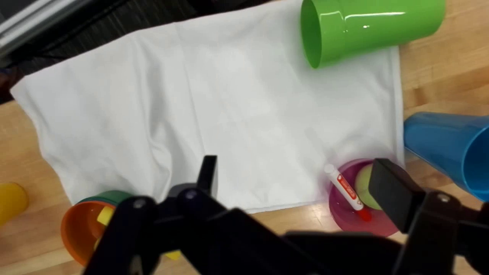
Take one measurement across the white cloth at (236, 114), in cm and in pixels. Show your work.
Actual span ≈ 55.9 cm
Opposite edges: (42, 155), (400, 81)
Apparent span = √((400 − 42)² + (155 − 81)²) = 366 px
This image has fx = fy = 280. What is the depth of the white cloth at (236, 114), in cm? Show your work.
Distance from the camera = focal length × actual span / apparent span = 280 × 55.9 / 366 = 42.8 cm
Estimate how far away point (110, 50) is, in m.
0.416
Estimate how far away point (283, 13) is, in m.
0.389
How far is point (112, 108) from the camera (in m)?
0.434
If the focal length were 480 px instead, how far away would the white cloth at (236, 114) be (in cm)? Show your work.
Distance from the camera = focal length × actual span / apparent span = 480 × 55.9 / 366 = 73.3 cm
